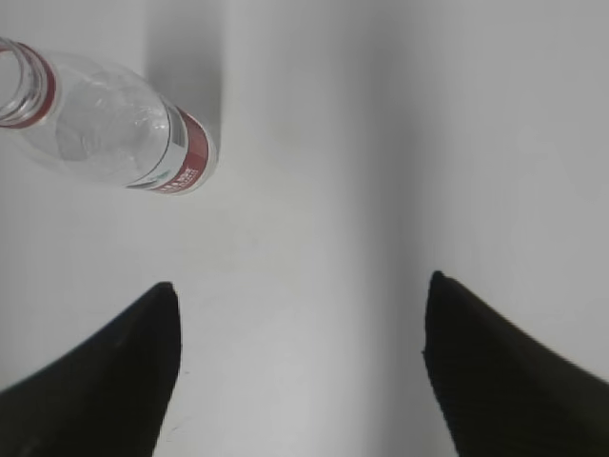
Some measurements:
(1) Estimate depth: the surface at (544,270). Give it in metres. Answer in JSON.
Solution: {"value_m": 0.37}
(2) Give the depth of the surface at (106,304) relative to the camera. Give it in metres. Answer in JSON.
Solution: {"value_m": 0.39}
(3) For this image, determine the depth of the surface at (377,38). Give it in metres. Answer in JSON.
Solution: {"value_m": 0.38}
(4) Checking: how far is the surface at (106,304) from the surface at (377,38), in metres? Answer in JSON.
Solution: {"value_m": 0.31}
